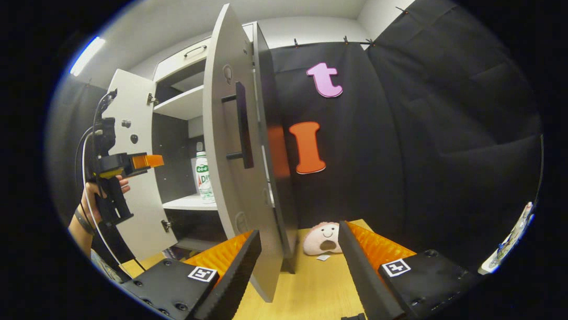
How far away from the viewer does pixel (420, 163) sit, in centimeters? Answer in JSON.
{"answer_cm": 68.3}

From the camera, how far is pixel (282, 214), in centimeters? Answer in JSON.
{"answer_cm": 43.9}

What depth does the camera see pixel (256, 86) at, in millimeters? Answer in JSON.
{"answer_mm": 446}

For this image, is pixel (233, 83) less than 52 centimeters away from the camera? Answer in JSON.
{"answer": true}

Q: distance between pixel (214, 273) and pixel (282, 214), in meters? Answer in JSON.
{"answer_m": 0.385}

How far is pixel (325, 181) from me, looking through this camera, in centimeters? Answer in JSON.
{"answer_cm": 87.5}

